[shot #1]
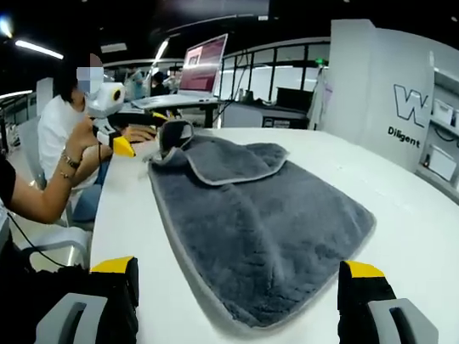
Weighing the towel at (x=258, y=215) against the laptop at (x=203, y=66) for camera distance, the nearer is the towel.
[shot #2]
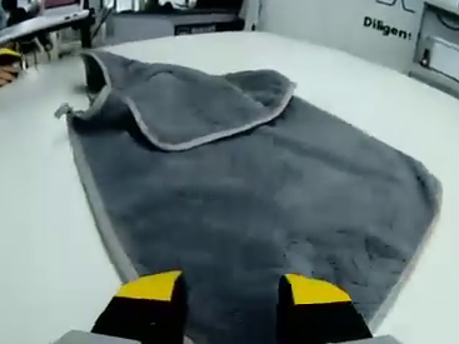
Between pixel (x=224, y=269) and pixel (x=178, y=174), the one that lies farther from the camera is pixel (x=178, y=174).
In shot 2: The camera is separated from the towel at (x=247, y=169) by 23.6 centimetres.
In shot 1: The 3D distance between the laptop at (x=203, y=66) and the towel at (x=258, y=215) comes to 60.8 centimetres.
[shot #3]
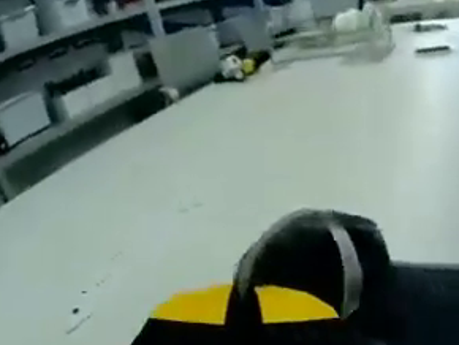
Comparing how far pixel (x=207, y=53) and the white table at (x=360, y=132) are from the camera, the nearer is the white table at (x=360, y=132).
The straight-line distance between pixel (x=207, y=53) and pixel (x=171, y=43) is 29.4 centimetres.
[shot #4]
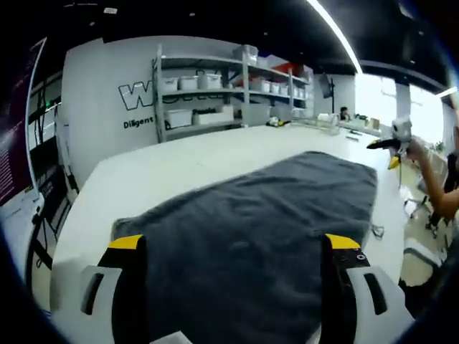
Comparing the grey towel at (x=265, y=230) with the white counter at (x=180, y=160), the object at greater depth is the white counter.
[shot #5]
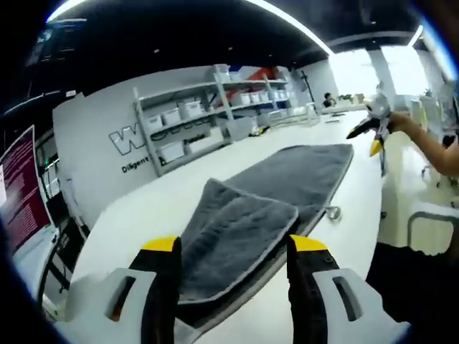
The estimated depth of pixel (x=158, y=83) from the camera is 246.5 centimetres.
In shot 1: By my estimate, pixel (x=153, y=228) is 20.4 centimetres from the camera.
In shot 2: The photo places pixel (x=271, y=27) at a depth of 254.5 centimetres.
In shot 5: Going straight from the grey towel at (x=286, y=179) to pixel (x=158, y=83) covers 325.1 centimetres.
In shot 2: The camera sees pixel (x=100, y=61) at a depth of 33.7 centimetres.
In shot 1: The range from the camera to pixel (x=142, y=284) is 13.1 centimetres.
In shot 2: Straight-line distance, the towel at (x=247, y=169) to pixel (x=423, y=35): 261.4 centimetres.
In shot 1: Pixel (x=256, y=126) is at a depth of 237.1 centimetres.
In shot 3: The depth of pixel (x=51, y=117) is 227.5 centimetres.
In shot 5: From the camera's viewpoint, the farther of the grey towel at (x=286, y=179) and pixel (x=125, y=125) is pixel (x=125, y=125).
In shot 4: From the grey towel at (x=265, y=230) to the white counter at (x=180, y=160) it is 45.1 centimetres.
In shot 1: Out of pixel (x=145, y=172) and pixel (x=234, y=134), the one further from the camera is pixel (x=234, y=134).
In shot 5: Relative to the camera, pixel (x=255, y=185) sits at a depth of 39.1 centimetres.
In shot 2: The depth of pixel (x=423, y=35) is 170.0 centimetres.
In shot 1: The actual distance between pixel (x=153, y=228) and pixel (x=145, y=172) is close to 17.4 centimetres.
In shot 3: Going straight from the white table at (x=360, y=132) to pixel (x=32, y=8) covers 218.6 centimetres.
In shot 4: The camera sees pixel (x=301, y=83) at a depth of 376.7 centimetres.
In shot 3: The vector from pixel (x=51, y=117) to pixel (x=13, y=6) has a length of 99.4 centimetres.
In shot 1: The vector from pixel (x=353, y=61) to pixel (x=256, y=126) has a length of 190.6 centimetres.
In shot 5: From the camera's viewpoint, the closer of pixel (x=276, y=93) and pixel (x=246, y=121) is pixel (x=246, y=121).
